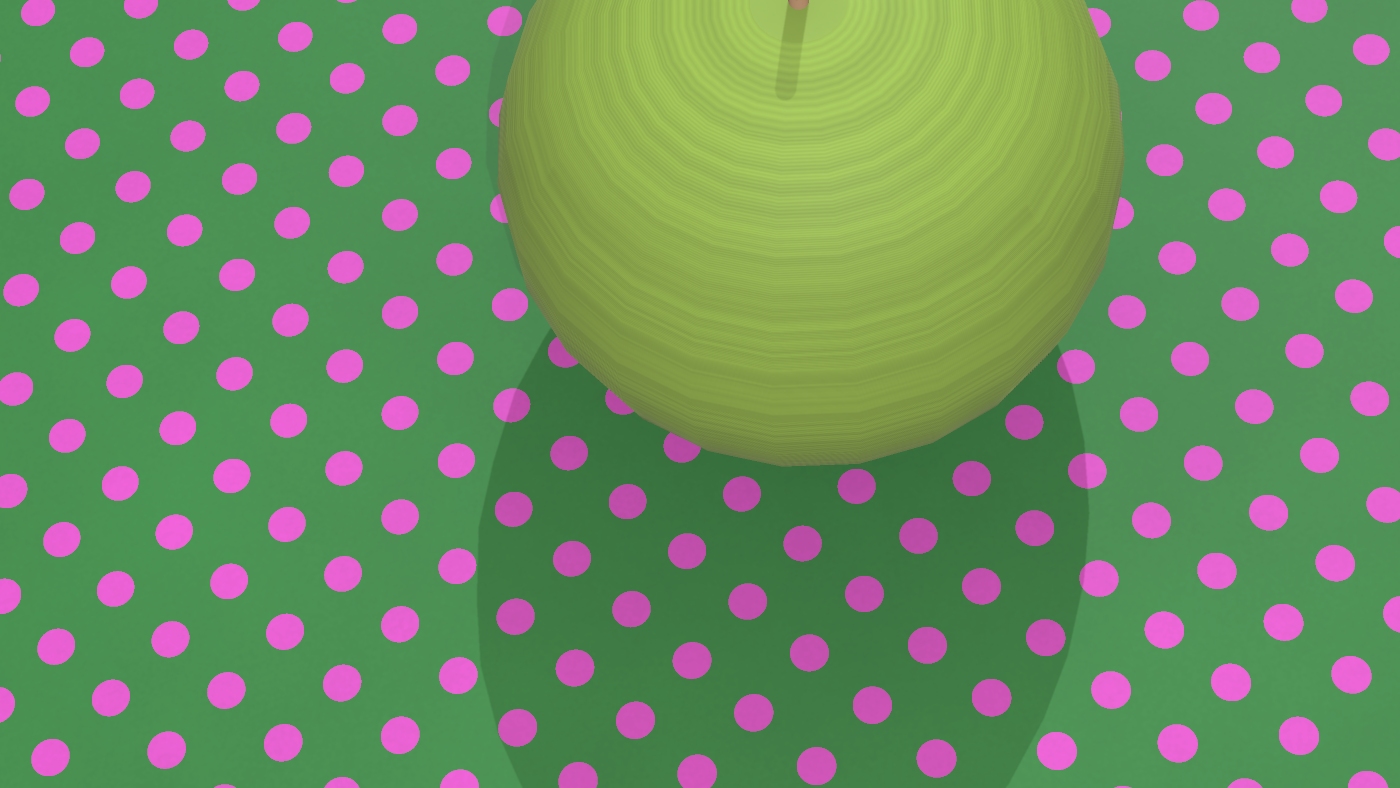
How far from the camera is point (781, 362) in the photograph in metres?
0.350

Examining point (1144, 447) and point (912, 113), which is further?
point (1144, 447)

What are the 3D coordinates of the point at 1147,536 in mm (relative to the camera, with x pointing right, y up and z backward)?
(61, -19, -394)

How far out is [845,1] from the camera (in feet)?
1.133

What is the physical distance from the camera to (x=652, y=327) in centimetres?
35.3

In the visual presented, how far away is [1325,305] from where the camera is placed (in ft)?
1.334

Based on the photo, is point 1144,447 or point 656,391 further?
point 1144,447

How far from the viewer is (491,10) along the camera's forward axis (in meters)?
0.436

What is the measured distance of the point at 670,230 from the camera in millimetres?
346

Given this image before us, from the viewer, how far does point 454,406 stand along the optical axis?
409mm

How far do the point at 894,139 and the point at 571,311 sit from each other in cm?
4.8

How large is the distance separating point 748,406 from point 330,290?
0.086 meters

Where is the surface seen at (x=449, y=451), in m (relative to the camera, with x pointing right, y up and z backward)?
(-0.035, -0.008, -0.407)

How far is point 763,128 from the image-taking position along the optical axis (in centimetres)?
34.1

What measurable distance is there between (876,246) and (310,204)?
4.45 inches

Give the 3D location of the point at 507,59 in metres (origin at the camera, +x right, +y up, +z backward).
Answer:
(-0.029, 0.050, -0.433)

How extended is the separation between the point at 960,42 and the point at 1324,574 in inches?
3.75

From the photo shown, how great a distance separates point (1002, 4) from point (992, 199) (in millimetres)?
24

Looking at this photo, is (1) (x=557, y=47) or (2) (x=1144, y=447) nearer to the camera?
(1) (x=557, y=47)

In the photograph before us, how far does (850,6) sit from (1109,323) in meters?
0.082

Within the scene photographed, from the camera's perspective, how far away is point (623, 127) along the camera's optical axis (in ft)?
1.141
